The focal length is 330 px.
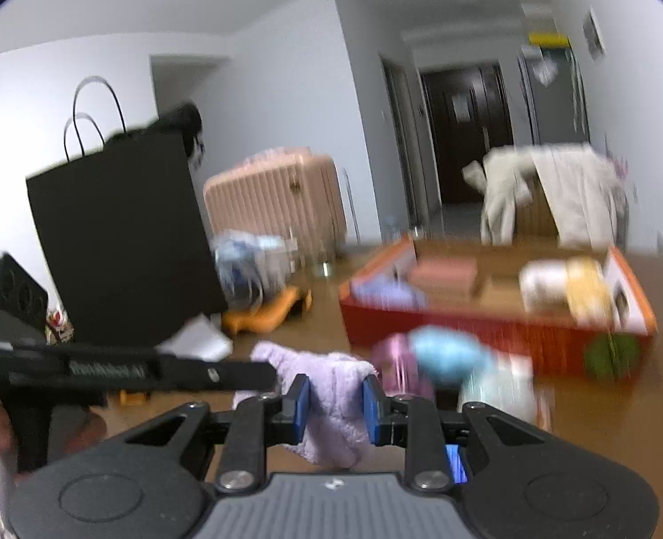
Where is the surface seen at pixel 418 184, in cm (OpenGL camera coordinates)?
(108.3, 108.7, -400.6)

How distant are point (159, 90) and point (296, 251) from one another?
4.123 meters

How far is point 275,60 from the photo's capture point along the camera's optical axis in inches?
108.74

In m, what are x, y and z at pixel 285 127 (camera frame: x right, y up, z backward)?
(-0.441, 1.384, -3.006)

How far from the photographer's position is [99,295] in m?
0.368

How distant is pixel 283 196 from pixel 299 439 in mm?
626

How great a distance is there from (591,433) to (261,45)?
12.007 feet

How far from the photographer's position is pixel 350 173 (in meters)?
2.897

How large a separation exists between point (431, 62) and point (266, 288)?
471.3 centimetres

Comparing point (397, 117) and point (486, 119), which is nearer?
point (397, 117)

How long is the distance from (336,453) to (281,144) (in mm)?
3291

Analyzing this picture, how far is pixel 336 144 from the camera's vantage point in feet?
9.334

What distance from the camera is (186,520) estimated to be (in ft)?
0.123

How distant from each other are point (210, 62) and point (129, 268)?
3566mm

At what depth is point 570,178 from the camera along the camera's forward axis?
88.7 centimetres

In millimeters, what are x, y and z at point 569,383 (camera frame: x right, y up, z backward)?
(222, -100, -236)

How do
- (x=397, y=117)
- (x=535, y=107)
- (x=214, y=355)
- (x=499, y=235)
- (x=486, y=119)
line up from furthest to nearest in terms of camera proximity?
(x=486, y=119), (x=397, y=117), (x=535, y=107), (x=499, y=235), (x=214, y=355)

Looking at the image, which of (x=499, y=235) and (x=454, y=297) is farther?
(x=499, y=235)

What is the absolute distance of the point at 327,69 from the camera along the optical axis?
259.0cm

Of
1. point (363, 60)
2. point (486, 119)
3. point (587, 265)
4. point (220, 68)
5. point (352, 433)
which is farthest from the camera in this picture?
point (486, 119)

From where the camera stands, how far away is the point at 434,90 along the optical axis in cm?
408.7

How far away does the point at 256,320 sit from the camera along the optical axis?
494 millimetres

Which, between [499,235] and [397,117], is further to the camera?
[397,117]
